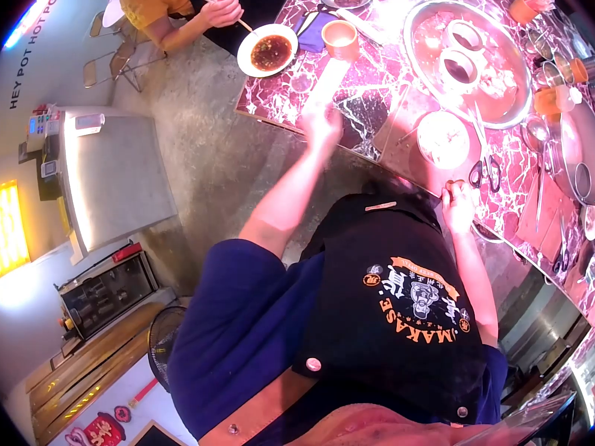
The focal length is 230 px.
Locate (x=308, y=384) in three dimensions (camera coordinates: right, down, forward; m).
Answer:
(0.008, 0.141, 0.163)

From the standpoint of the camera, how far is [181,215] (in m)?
1.86

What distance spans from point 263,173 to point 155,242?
1587 millimetres

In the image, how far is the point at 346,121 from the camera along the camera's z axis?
1.766ft

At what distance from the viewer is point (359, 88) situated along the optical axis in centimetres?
50.5

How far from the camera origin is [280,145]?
4.633 feet

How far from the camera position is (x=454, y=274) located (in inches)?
11.06

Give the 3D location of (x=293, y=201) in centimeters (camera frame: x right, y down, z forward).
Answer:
(-0.8, -4.1, 44.0)

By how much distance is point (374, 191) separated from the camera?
1.30 meters

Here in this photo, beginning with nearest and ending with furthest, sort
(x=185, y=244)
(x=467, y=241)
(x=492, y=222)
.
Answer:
(x=467, y=241) < (x=492, y=222) < (x=185, y=244)

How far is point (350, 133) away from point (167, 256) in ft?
7.35

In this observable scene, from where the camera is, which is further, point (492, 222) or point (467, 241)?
point (492, 222)

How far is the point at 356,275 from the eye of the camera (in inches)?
10.45

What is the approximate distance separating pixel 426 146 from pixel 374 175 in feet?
2.91

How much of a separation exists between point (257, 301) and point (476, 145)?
62.2 centimetres

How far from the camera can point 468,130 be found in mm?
432

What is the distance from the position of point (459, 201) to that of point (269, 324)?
1.626 feet

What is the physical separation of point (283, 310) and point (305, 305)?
0.02 metres

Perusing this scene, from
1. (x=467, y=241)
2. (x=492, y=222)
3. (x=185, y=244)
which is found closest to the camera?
(x=467, y=241)

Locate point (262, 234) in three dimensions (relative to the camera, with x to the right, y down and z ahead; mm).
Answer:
(-61, 20, 399)

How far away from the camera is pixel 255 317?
213mm
